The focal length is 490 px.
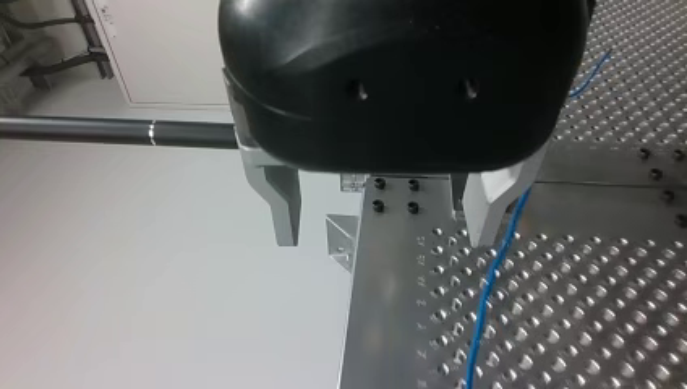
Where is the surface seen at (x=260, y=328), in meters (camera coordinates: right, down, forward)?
(-0.204, 0.271, 1.128)

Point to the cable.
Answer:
(490,284)

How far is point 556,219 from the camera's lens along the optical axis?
401mm

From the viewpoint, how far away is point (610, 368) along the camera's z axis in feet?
0.99

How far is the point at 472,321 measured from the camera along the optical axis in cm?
33.2

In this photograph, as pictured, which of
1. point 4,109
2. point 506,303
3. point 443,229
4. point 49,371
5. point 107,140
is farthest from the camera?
point 4,109

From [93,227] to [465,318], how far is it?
1332 mm

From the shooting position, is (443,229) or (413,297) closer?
(413,297)

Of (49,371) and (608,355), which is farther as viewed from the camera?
(49,371)

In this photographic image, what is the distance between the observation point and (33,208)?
1.47m

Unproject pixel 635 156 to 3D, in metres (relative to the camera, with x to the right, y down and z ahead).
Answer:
(0.267, -0.050, 0.460)

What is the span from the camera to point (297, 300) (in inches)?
46.61

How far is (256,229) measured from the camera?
54.11 inches

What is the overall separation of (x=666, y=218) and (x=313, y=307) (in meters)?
0.87

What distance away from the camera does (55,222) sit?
1.42 meters

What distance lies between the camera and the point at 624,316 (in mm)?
330

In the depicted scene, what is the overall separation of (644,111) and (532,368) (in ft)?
1.16

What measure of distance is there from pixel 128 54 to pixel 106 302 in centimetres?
94.0

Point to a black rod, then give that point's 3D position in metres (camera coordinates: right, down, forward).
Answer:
(114, 130), at (-0.275, -0.093, 0.579)
